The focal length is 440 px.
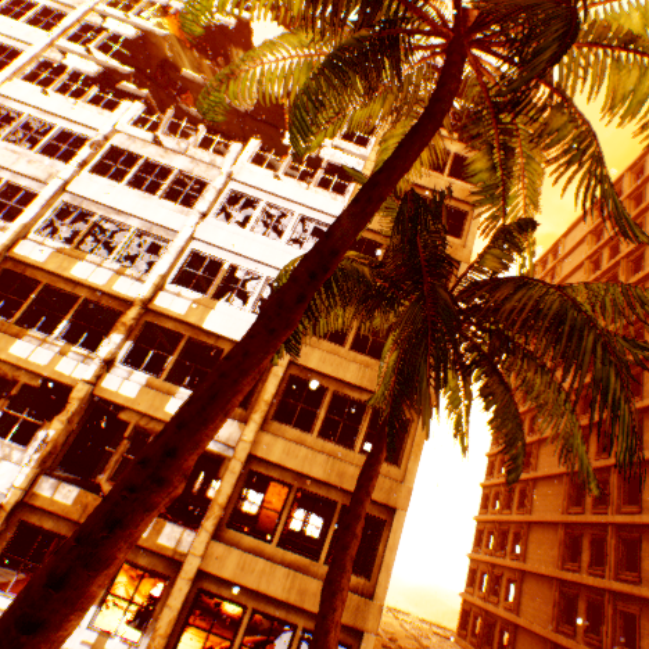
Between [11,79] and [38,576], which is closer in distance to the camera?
[38,576]

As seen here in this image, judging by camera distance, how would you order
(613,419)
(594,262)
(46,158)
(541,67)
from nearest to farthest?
(541,67), (613,419), (46,158), (594,262)

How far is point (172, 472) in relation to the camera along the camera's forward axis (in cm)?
317

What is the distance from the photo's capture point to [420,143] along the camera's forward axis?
4.63 m

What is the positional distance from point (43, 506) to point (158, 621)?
424 centimetres

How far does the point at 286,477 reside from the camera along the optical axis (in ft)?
44.6

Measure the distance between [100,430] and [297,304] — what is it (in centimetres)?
2699

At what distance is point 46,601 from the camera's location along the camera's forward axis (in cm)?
277

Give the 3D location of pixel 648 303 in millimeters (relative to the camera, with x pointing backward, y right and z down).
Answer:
(-4034, 3158, -208)

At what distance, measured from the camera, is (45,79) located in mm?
21530

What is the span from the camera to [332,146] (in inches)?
732

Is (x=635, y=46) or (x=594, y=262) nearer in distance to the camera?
(x=635, y=46)

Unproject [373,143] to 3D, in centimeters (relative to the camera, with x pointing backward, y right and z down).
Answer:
(-1879, 221, -800)

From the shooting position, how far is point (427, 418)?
10.0 ft

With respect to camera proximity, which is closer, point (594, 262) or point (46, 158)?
point (46, 158)

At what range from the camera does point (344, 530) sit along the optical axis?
4635 millimetres

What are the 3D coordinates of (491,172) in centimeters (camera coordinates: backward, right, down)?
(-599, 241, -218)

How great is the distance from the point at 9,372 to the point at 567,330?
15.6m

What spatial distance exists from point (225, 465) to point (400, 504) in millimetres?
5216

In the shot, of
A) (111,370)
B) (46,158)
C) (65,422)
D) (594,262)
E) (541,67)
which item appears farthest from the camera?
(594,262)

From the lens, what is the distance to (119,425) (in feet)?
96.2

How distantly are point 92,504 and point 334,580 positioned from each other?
10.9 m

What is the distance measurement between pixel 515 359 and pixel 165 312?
12.5m
